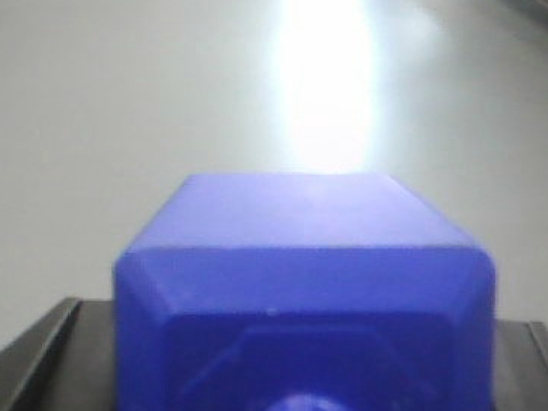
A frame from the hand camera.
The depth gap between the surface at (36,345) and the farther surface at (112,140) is 1963 millimeters.
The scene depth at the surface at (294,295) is 83 millimeters.
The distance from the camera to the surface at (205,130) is 2108 millimeters.
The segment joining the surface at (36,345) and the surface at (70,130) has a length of 2096 millimeters.
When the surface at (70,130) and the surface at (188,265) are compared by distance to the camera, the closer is the surface at (188,265).
